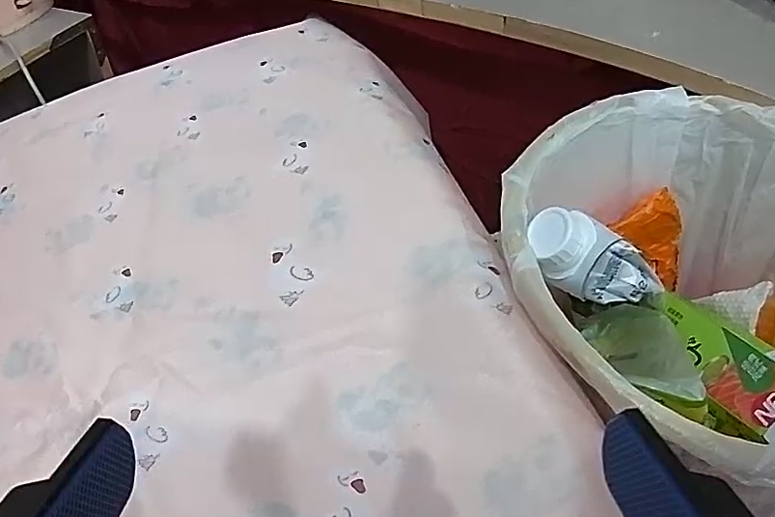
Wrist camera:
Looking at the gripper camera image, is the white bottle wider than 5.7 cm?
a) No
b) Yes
a
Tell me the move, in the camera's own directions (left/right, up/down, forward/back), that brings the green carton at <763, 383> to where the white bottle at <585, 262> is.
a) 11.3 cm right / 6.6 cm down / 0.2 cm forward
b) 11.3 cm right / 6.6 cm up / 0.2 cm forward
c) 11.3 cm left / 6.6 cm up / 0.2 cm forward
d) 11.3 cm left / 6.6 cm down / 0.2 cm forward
c
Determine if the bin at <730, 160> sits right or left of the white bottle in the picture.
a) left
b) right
b
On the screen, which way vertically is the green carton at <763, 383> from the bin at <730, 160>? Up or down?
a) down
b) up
a
